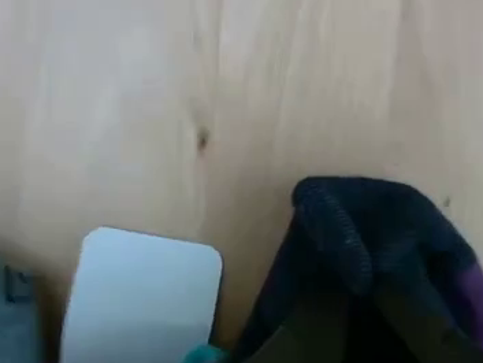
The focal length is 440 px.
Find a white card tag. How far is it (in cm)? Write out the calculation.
Location: (140, 302)
Endpoints: (69, 301), (217, 305)
Span in the image = √((217 − 69)² + (305 − 301)²) = 148 px
Actual span ≈ 3.8 cm
Distance from the camera = focal length × actual span / span in the image = 440 × 3.8 / 148 = 11.3 cm
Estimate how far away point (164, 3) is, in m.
0.109
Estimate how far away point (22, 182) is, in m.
0.110
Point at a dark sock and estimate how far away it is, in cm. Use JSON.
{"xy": [329, 233], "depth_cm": 9.8}
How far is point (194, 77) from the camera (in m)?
0.112
